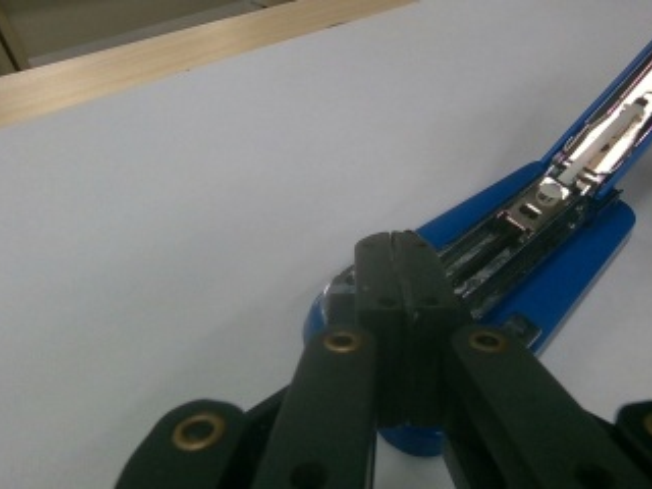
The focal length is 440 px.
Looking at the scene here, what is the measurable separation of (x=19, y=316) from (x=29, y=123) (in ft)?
0.376

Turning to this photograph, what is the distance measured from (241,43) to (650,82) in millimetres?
266

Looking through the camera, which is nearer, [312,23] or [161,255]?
[161,255]

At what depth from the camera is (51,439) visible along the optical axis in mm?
117

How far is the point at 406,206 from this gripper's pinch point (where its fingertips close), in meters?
0.073

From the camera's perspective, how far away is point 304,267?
157 mm

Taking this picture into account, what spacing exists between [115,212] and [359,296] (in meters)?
0.127

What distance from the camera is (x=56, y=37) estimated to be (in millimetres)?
1167

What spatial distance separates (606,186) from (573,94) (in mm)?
126

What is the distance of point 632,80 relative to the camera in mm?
158

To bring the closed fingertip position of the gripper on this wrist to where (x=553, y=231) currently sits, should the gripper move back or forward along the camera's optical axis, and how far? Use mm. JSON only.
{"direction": "forward", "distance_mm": 24}

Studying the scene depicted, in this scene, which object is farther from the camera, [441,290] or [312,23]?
[312,23]

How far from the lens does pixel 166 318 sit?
14.2 centimetres

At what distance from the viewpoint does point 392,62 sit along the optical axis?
268 mm

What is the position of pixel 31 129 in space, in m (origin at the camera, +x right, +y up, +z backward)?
(-0.135, 0.053, -0.209)

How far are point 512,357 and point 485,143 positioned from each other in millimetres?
167

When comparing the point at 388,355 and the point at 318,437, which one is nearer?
the point at 318,437

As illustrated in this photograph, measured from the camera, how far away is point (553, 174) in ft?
0.484

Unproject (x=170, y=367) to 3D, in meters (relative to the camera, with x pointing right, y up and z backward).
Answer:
(-0.045, -0.036, -0.131)

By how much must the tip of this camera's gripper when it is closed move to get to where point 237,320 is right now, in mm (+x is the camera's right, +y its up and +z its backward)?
(-43, -17, -29)

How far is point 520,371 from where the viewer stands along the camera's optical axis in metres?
0.064

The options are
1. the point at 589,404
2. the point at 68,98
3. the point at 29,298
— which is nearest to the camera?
the point at 589,404

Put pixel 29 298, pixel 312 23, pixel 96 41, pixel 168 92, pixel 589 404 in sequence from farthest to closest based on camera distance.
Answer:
pixel 96 41, pixel 312 23, pixel 168 92, pixel 29 298, pixel 589 404

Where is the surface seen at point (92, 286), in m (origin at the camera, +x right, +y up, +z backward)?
(-0.077, -0.014, -0.150)

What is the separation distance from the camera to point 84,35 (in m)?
1.210

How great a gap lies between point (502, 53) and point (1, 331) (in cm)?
29.6

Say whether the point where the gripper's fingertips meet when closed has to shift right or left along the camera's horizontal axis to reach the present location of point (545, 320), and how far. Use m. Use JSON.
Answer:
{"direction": "right", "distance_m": 0.052}
